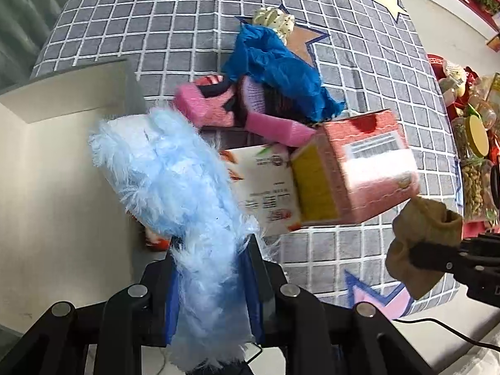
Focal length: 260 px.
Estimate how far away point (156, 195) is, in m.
0.100
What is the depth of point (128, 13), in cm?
36.2
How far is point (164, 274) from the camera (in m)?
0.086
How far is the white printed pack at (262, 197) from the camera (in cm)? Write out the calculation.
Actual span ≈ 9.0 cm
Endpoints: (253, 146), (270, 236)
Span in the image = √((270 - 253)² + (236 - 146)²) = 92 px
Distance from the camera = focal length · actual span / span in the image = 260 · 9.0 / 92 = 25.4 cm
